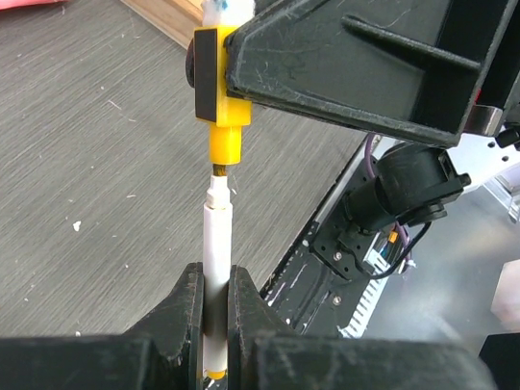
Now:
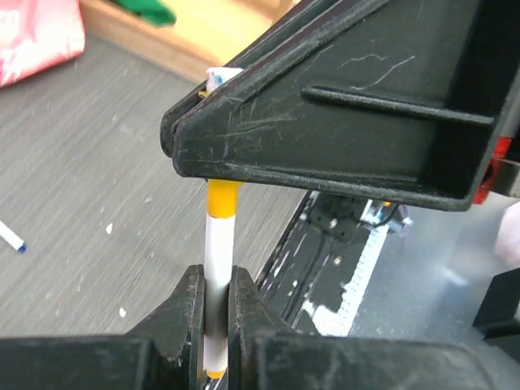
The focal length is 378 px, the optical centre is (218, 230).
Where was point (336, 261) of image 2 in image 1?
[336, 300]
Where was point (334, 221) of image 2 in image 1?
[339, 254]
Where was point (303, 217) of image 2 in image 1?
[305, 243]
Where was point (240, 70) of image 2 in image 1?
moved
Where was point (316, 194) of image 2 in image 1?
[322, 218]
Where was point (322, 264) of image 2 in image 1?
[320, 301]
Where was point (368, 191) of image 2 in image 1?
moved
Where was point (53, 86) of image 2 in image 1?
[30, 31]
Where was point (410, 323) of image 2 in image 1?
hidden
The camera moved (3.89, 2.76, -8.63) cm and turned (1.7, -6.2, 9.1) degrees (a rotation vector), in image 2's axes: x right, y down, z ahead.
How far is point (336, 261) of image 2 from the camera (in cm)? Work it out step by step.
In image 1: (336, 300)
Lens distortion: small
With the camera's turn undone = (336, 300) rotated by (-1.7, 6.2, -9.1) degrees = (394, 291)
Parallax in x = 394 - 336 = 58 px
Pixels from centre = 394 - 218 = 176 px
Depth = (focal length * move right - pixels from centre * move ahead) / parallax = (378 * 3.89 - 176 * (-8.63)) / 58 = (1470.42 - (-1518.88)) / 58 = 2989.3 / 58 = 51.5 cm
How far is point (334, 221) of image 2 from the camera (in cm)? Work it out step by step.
In image 1: (339, 254)
Lens distortion: small
With the camera's turn undone = (339, 254) rotated by (-1.7, 6.2, -9.1) degrees = (389, 243)
Parallax in x = 389 - 334 = 55 px
Pixels from centre = 389 - 218 = 171 px
Depth = (focal length * move right - pixels from centre * move ahead) / parallax = (378 * 3.89 - 171 * (-8.63)) / 55 = (1470.42 - (-1475.73)) / 55 = 2946.15 / 55 = 53.6 cm
